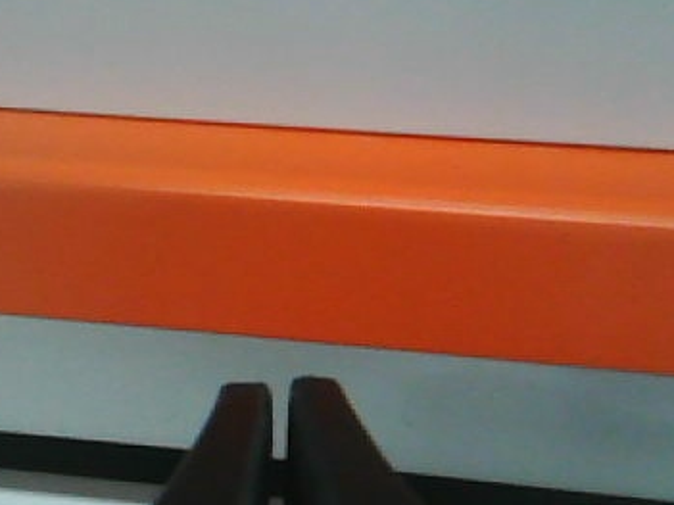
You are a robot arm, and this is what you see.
Relative to the camera, the surface at [225, 350] sits at a depth of 16.2 cm.
From where the picture was taken, the surface at [671, 480] is about 16.7 cm away.
The segment joining the surface at [298, 125] and the surface at [116, 216] has a length of 3.3 cm.
The surface at [613, 108] and the surface at [225, 350] sit about 7.4 cm from each other.
Between the surface at [216, 281] and the surface at [169, 179], the distance is 1.6 cm.
The surface at [613, 108] lies at roughly 14.2 cm from the camera.
The surface at [298, 125] sits 14.8 cm from the camera.
Relative to the camera, the surface at [216, 281] sits at a depth of 13.6 cm.
